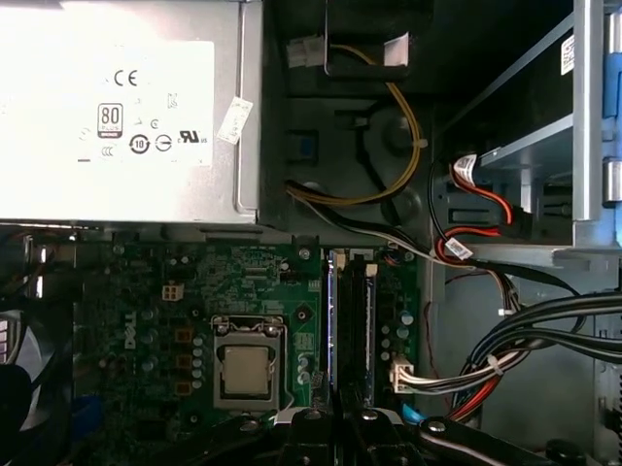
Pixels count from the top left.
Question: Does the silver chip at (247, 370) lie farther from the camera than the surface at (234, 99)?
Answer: Yes.

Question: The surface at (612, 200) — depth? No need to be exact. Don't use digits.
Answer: Twelve centimetres.

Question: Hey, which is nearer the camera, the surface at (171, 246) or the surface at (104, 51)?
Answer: The surface at (104, 51).

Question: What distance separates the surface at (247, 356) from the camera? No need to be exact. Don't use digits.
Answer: Twenty-six centimetres.

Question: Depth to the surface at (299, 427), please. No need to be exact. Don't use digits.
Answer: Ten centimetres.

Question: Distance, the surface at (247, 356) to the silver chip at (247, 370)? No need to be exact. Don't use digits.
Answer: One centimetre.

